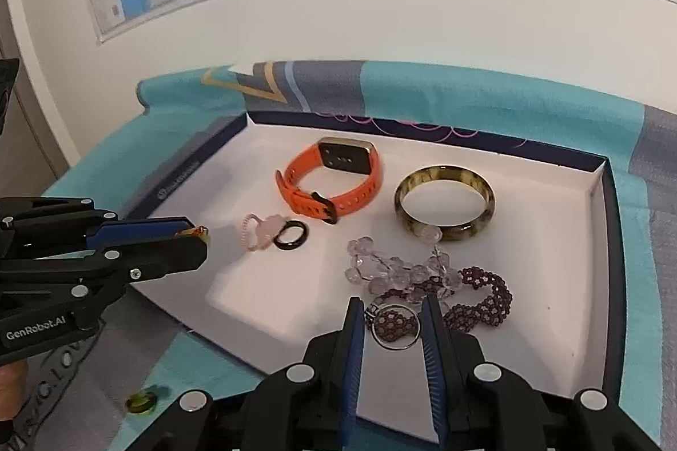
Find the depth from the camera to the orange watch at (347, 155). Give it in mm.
240 millimeters
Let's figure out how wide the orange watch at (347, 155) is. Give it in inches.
2.6 inches
